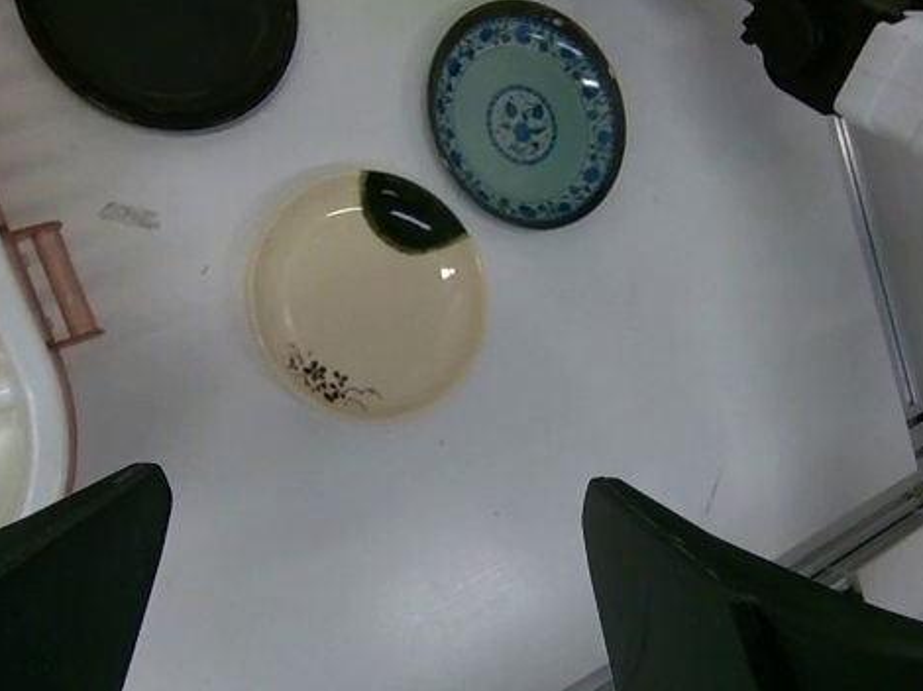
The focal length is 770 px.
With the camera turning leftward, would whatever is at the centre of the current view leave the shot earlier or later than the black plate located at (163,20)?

earlier

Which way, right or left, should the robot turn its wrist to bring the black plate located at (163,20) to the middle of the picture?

left

